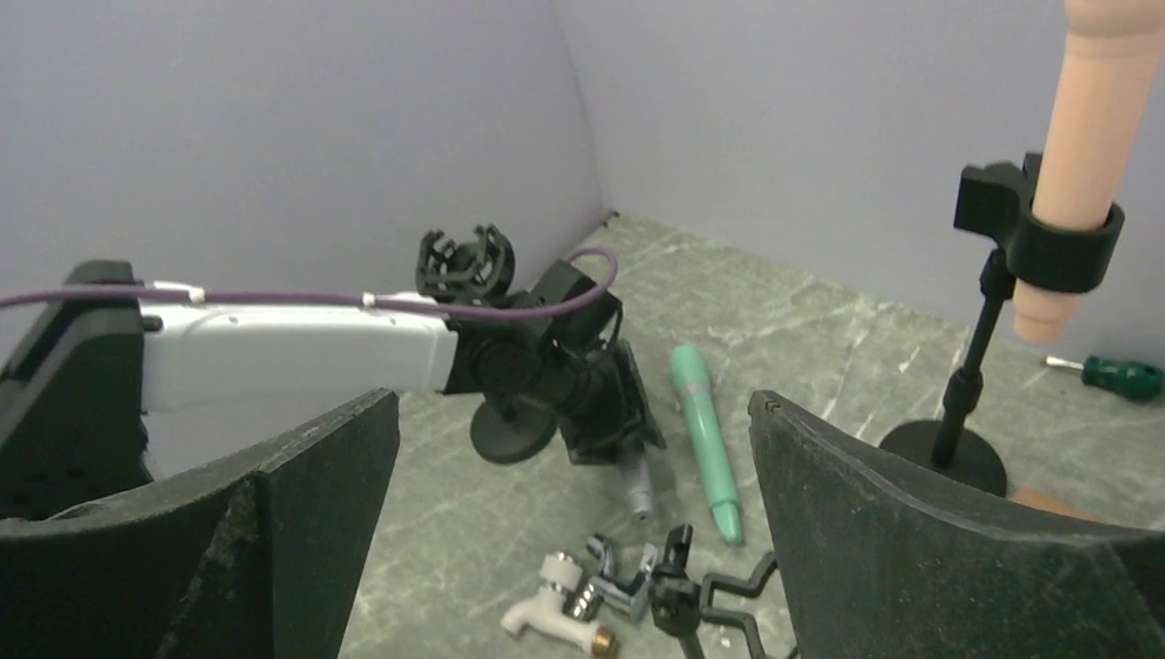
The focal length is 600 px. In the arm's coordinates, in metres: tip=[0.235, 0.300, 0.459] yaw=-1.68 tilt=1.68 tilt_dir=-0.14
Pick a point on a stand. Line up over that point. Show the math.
Stand: at (969, 371)
Spot straight below the gripper: (670, 631)
Gap right in the image ≈ 0.233 m
Gap up in the image ≈ 0.216 m
Image right, in the arm's axes = (cos(yaw), sin(yaw)) = (cos(-1.68), sin(-1.68)) = (-0.109, -0.994)
Image up, in the arm's axes = (-sin(yaw), cos(yaw)) = (0.994, -0.109)
Move = gap right * image right + gap up * image up = 0.233 * (-0.109, -0.994) + 0.216 * (0.994, -0.109) = (0.189, -0.255) m
Target = tip + move = (0.235, 0.300) + (0.189, -0.255) = (0.424, 0.045) m
Distance to move = sqrt(0.189^2 + (-0.255)^2) = 0.317 m
Already lined up (within 0.02 m)? 0.317 >= 0.02, so no
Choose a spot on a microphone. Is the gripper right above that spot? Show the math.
Microphone: at (1086, 125)
Spot straight below the gripper: (670, 631)
Gap right in the image ≈ 0.232 m
Gap up in the image ≈ 0.176 m
Image right, in the arm's axes = (cos(yaw), sin(yaw)) = (cos(-1.68), sin(-1.68)) = (-0.109, -0.994)
Image up, in the arm's axes = (-sin(yaw), cos(yaw)) = (0.994, -0.109)
Move = gap right * image right + gap up * image up = 0.232 * (-0.109, -0.994) + 0.176 * (0.994, -0.109) = (0.150, -0.250) m
Target = tip + move = (0.235, 0.300) + (0.150, -0.250) = (0.385, 0.050) m
Distance to move = sqrt(0.150^2 + (-0.250)^2) = 0.292 m
Lined up (within 0.02 m)? 0.292 >= 0.02, so no
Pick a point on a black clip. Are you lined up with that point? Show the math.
Black clip: at (1065, 247)
Spot straight below the gripper: (670, 631)
Gap right in the image ≈ 0.232 m
Gap up in the image ≈ 0.161 m
Image right, in the arm's axes = (cos(yaw), sin(yaw)) = (cos(-1.68), sin(-1.68)) = (-0.109, -0.994)
Image up, in the arm's axes = (-sin(yaw), cos(yaw)) = (0.994, -0.109)
Move = gap right * image right + gap up * image up = 0.232 * (-0.109, -0.994) + 0.161 * (0.994, -0.109) = (0.135, -0.248) m
Target = tip + move = (0.235, 0.300) + (0.135, -0.248) = (0.370, 0.052) m
Distance to move = sqrt(0.135^2 + (-0.248)^2) = 0.282 m
Lined up (within 0.02 m)? 0.282 >= 0.02, so no
